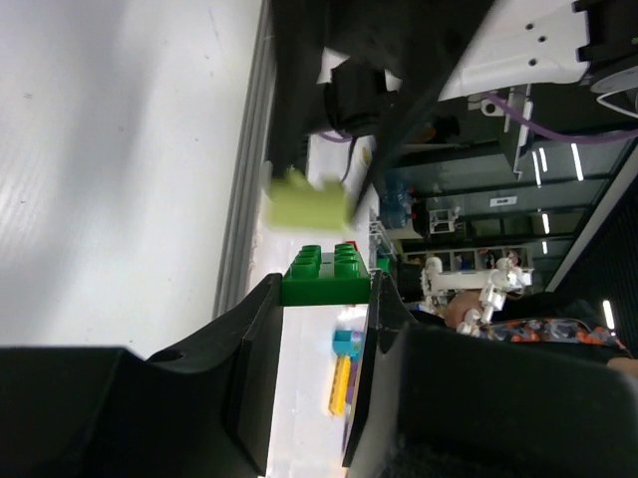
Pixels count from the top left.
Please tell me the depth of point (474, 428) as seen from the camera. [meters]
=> It's about 0.035 m away.
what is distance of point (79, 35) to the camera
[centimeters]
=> I'd say 24.6 cm.
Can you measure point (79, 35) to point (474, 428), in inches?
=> It comes to 12.1 in.
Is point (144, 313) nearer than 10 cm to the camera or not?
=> Nope.
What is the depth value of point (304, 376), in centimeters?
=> Looks like 53.0 cm.
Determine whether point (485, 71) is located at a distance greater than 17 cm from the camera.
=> Yep.
